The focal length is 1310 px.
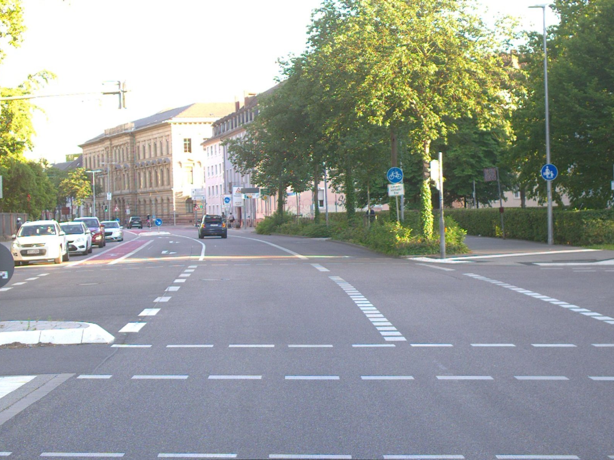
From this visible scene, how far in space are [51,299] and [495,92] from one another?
28386mm

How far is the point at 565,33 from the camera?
55.3 meters

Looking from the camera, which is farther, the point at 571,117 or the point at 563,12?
the point at 563,12

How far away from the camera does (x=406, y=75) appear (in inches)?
1628

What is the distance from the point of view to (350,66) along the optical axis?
43355 millimetres

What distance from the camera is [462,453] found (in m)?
8.45

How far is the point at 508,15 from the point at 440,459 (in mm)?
35026

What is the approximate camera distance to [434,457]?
8369 millimetres

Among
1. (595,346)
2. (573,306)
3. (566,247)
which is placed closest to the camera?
(595,346)

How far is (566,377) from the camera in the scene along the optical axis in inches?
485

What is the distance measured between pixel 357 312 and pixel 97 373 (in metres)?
8.25

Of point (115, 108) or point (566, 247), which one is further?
point (566, 247)

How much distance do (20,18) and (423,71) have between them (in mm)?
12894

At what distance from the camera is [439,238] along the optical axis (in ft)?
144

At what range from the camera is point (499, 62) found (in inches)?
1682

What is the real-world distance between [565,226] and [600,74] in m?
5.62

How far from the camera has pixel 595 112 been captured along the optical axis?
150 ft

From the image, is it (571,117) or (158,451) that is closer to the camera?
(158,451)

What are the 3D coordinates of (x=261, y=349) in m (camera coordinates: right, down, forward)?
(-0.51, 1.34, 14.81)

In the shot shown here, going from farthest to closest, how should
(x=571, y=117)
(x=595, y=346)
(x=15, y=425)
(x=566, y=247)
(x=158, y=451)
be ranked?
(x=571, y=117), (x=566, y=247), (x=595, y=346), (x=15, y=425), (x=158, y=451)

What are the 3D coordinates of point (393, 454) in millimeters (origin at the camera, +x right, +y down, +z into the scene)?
(551, 1411, 8345)

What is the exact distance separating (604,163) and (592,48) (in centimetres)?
416

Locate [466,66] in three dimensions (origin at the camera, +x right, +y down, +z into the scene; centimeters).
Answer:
(503, -511, 4147)
